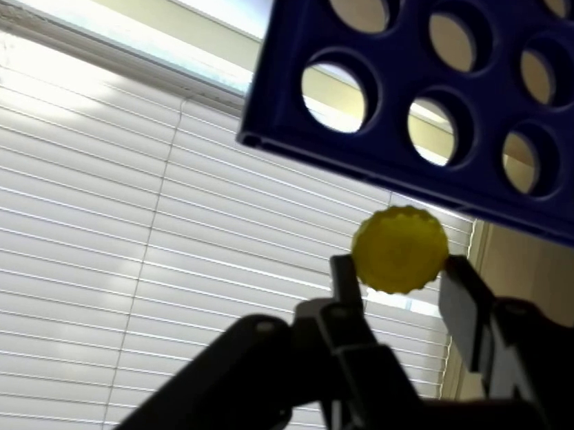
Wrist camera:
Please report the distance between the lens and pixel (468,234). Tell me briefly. The distance from the camera to pixel (468,234) is 820 mm.
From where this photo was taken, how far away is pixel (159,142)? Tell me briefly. Pixel (159,142) sits 638 mm from the camera.
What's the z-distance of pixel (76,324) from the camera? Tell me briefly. The depth of pixel (76,324) is 591 mm.
